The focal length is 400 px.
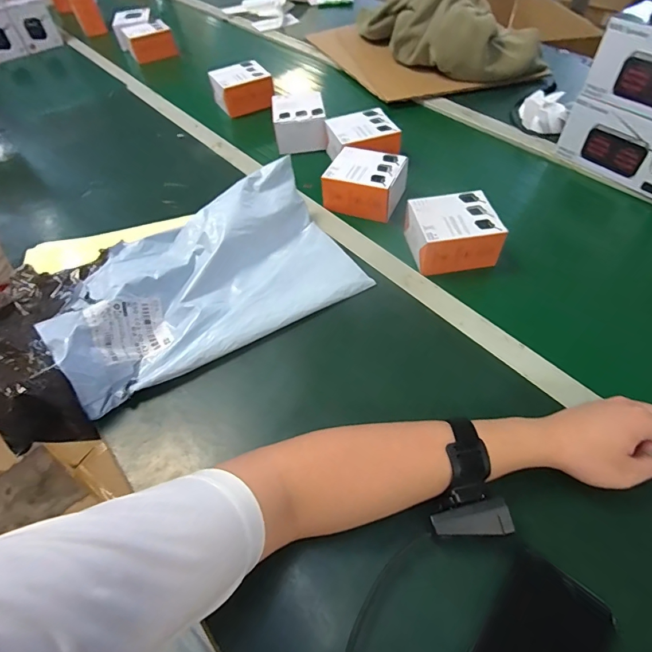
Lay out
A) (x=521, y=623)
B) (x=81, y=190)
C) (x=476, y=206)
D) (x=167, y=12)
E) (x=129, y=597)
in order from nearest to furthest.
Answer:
(x=129, y=597)
(x=521, y=623)
(x=476, y=206)
(x=81, y=190)
(x=167, y=12)

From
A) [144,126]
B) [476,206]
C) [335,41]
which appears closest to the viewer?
[476,206]

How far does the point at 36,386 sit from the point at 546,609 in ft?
1.643

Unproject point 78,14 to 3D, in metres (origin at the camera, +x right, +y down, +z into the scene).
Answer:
(-0.692, -0.875, 1.183)

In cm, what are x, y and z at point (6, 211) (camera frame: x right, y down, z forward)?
(-54.3, -19.4, 71.4)

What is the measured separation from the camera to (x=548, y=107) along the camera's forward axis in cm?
76.1

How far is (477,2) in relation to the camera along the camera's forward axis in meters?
0.853

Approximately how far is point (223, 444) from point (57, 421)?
17.6cm

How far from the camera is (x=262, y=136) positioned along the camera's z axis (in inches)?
36.88

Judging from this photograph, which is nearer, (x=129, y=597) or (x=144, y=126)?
(x=129, y=597)

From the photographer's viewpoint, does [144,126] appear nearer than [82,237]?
No

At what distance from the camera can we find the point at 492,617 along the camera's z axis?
0.317m

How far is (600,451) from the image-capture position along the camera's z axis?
0.340 m

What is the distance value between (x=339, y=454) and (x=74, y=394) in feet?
0.963

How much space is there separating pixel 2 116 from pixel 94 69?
0.245 meters

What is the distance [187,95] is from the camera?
178.4 cm

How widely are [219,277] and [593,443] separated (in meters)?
0.455

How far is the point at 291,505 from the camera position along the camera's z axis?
324 mm

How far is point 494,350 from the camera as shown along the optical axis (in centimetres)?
48.0

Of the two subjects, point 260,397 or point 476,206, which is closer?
point 260,397

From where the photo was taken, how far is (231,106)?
0.869 meters

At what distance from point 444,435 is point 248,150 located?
0.833 metres

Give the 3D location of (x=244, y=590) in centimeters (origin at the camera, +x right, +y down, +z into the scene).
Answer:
(-7.0, 23.0, 34.7)
